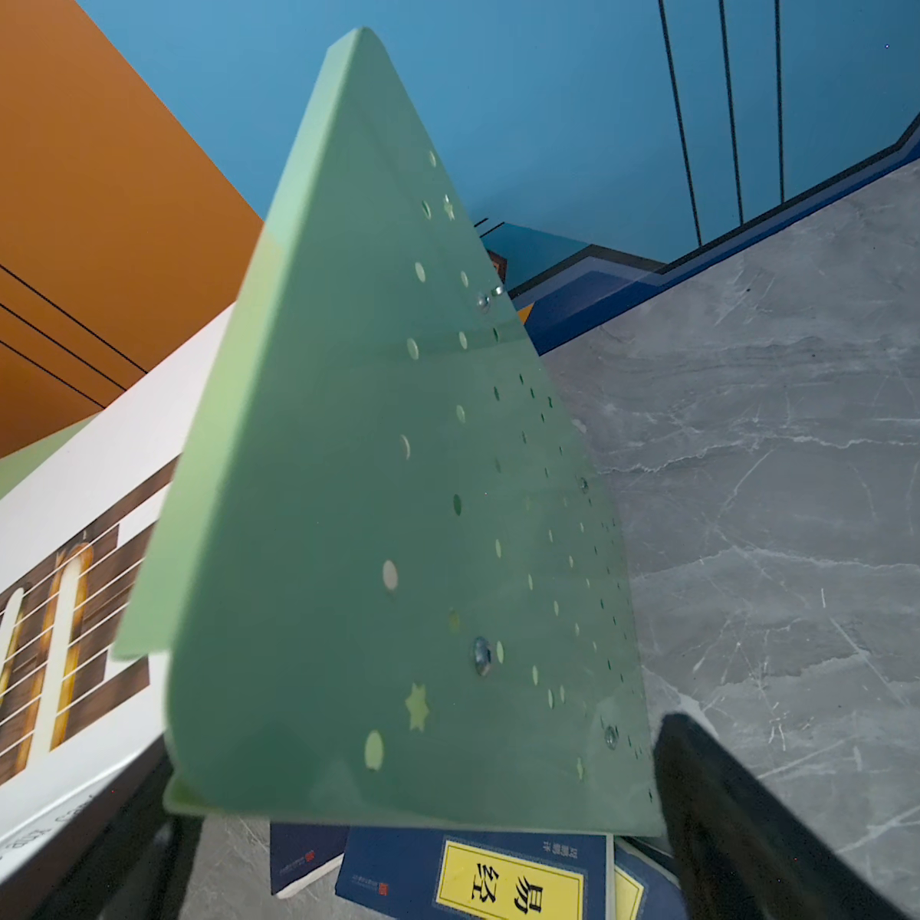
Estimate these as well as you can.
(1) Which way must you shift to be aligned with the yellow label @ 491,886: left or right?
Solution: Right
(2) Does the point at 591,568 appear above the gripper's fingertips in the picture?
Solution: Yes
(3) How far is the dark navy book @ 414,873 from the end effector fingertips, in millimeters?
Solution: ~320 mm
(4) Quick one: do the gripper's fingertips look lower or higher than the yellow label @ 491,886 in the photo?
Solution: Higher
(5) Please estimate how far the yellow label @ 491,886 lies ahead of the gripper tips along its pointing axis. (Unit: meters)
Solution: ~0.103 m
